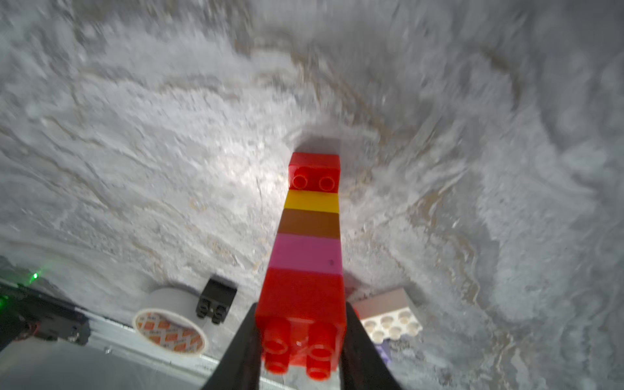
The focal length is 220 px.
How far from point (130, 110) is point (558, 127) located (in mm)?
262

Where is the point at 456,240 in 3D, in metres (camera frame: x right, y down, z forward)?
(0.118, 0.035, 0.167)

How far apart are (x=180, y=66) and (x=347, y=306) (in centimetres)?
15.1

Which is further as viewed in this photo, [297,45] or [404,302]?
[404,302]

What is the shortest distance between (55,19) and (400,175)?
0.227 m

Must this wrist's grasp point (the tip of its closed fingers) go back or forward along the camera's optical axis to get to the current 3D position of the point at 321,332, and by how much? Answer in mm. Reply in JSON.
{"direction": "back", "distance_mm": 21}

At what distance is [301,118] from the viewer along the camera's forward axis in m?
0.137

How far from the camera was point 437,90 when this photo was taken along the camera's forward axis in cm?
12.1

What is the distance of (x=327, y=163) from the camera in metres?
0.133

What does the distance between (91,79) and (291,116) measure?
131 millimetres

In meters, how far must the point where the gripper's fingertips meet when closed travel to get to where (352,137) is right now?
0.098

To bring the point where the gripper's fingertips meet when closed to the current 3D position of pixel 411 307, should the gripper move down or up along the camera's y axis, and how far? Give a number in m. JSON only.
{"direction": "down", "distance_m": 0.046}

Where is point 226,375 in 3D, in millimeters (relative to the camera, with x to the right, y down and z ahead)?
(-21, 48, 61)

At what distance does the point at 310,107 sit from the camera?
0.133m

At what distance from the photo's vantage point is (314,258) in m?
0.095

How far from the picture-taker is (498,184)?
142mm

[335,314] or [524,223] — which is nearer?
[335,314]

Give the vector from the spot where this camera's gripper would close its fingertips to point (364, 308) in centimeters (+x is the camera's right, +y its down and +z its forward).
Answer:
(5.7, 5.1, 10.8)

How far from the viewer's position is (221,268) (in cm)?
21.6

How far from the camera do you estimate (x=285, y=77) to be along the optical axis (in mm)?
127

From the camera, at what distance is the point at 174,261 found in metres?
0.221

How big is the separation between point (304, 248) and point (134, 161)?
153 mm

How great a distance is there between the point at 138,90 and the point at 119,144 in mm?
46

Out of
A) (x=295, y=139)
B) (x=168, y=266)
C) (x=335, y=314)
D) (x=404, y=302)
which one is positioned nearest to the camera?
(x=335, y=314)

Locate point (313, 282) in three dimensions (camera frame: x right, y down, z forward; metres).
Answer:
(0.004, 0.033, 0.086)

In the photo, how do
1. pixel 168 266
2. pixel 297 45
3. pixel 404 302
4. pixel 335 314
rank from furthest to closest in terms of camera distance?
pixel 168 266
pixel 404 302
pixel 297 45
pixel 335 314
